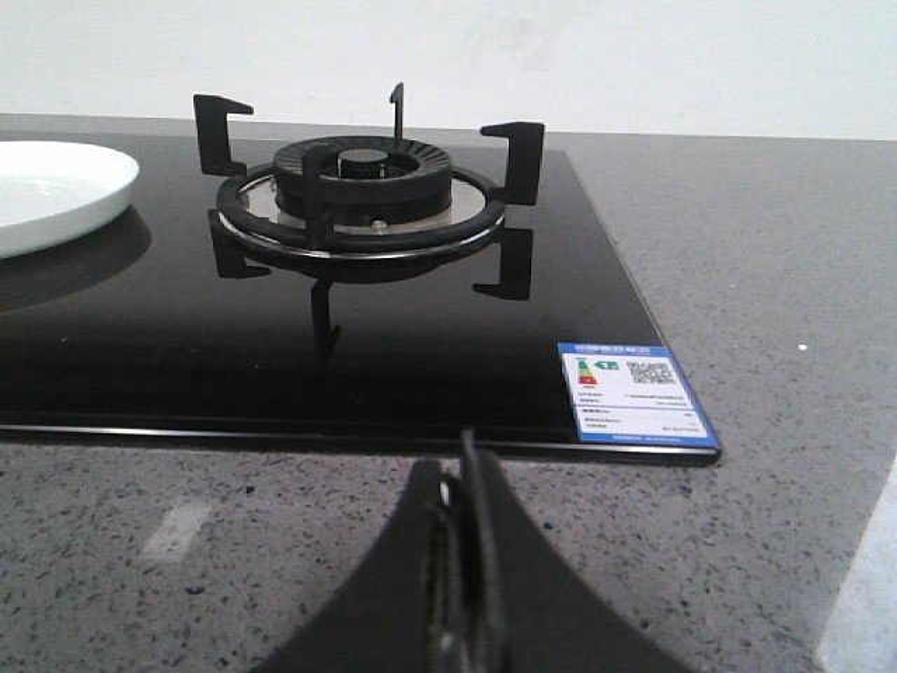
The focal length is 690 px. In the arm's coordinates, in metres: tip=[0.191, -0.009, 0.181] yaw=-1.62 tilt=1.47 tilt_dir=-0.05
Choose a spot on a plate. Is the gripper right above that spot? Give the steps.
Plate: at (63, 189)
Going straight down, the gripper lands: below the picture
Gap right in the picture: about -0.245 m
Gap up in the picture: about 0.336 m
Picture right, in the arm's axes = (cos(yaw), sin(yaw)) = (cos(-1.62), sin(-1.62)) = (-0.049, -0.999)
Picture up, in the arm's axes = (-sin(yaw), cos(yaw)) = (0.999, -0.049)
Move = gap right * picture right + gap up * picture up = -0.245 * (-0.049, -0.999) + 0.336 * (0.999, -0.049) = (0.348, 0.228) m
Target = tip + move = (0.191, -0.009) + (0.348, 0.228) = (0.539, 0.219) m
Length of the move = sqrt(0.348^2 + 0.228^2) = 0.416 m
Lined up (within 0.02 m)? 0.416 >= 0.02, so no
